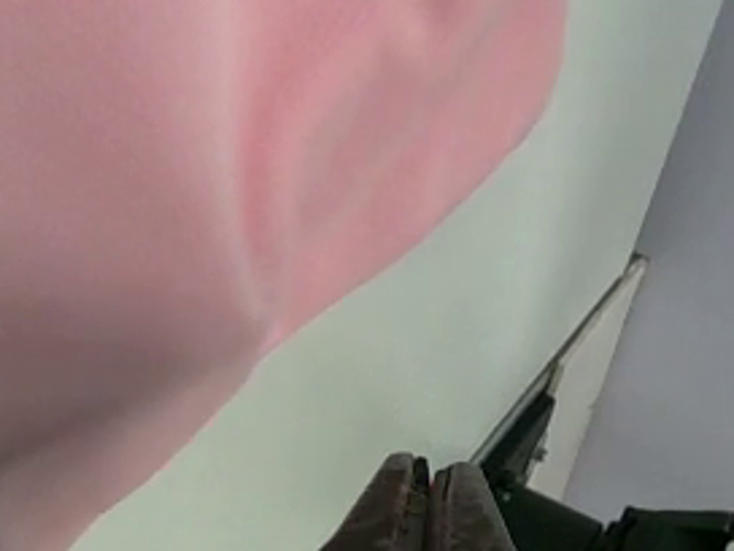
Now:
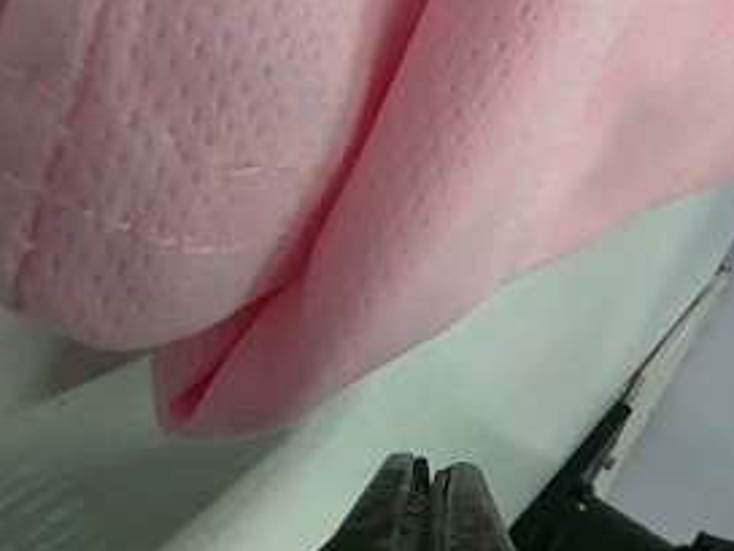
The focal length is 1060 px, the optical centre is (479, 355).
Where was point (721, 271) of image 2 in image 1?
[636, 259]
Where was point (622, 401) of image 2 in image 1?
[543, 391]
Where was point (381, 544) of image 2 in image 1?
on the gripper
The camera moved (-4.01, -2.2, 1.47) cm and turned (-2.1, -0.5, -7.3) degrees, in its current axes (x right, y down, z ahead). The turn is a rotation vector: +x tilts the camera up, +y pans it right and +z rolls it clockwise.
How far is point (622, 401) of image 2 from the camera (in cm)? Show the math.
Same point in image 1: (543, 391)
Lens distortion: small
Without the rotation = (543, 391) rotated by (2.1, 0.5, 7.3) degrees = (550, 361)
Shift in x = 550 - 622 = -72 px
Pixels from centre = 550 - 479 = 71 px
Depth = (focal length · move right - pixels from centre · move ahead) / shift = (1060 · (-4.01) - 71 · 1.47) / (-72) = (-4250.6 - 104.37) / (-72) = -4354.97 / (-72) = 60.5 cm
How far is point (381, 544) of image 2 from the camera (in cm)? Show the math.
Same point in image 1: it moves with the camera, so can't triangulate
Estimated depth ≈ 10.6 cm
